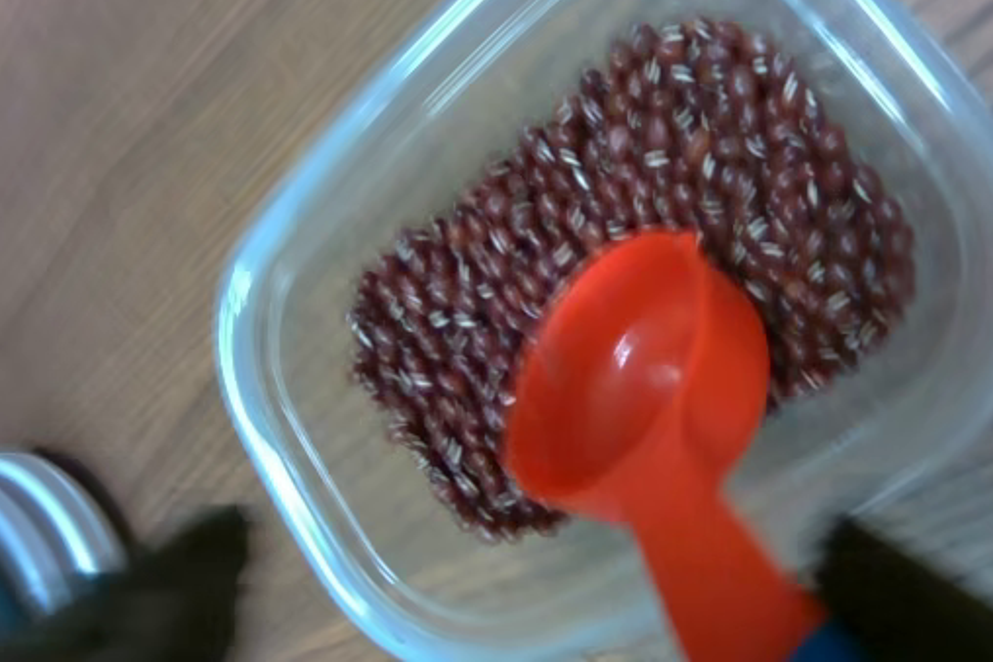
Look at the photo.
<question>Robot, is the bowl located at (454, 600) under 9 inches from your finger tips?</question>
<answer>Yes.</answer>
